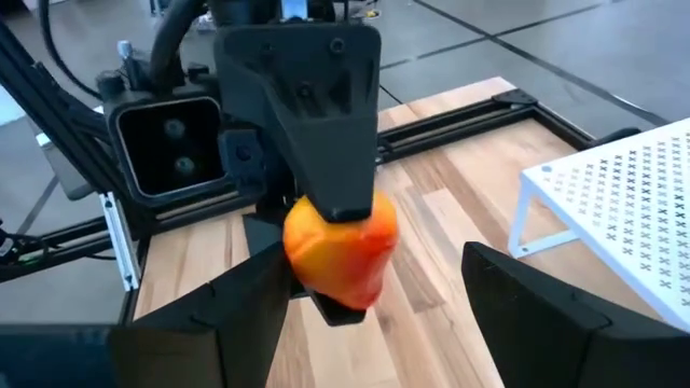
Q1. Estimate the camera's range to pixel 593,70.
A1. around 90.8 inches

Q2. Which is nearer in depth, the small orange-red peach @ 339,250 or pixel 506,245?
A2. the small orange-red peach @ 339,250

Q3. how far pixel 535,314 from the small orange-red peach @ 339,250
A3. around 1.8 inches

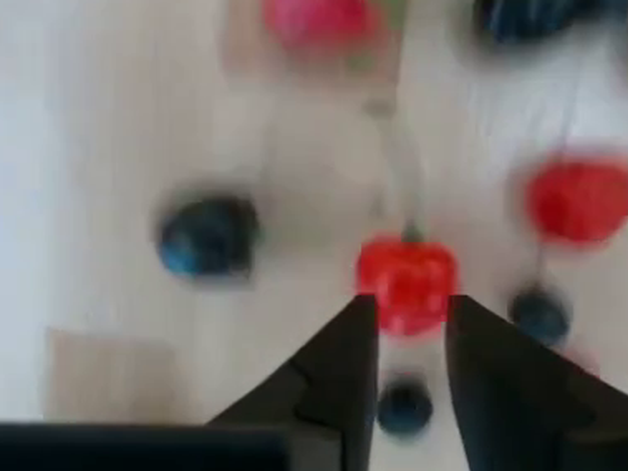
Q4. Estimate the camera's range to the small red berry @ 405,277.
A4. around 4.8 inches

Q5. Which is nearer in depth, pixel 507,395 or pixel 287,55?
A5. pixel 507,395

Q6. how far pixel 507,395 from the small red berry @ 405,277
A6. around 2.1 inches

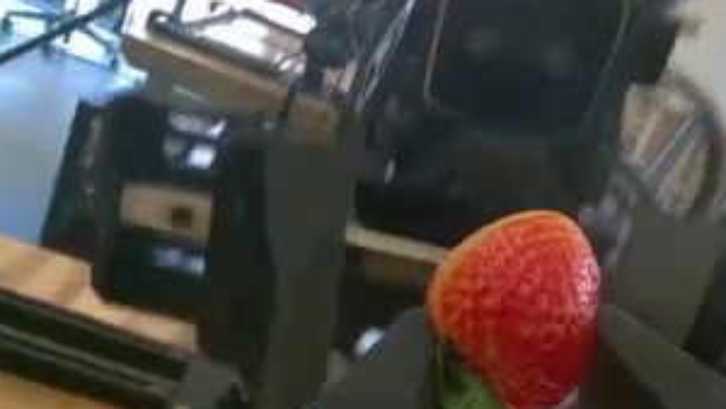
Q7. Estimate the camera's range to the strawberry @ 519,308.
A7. around 3.6 inches

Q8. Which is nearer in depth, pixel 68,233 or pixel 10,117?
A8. pixel 68,233

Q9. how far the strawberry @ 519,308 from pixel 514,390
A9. around 0.4 inches

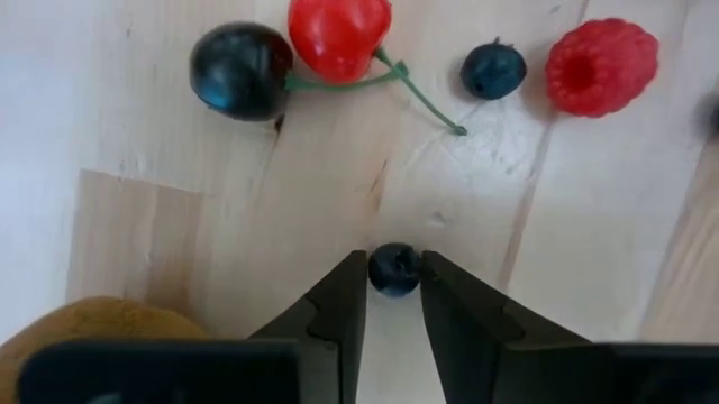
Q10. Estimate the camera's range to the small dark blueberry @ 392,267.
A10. around 4.1 inches

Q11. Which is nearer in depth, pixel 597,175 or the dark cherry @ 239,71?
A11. the dark cherry @ 239,71

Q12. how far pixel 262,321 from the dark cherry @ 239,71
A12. around 2.8 inches

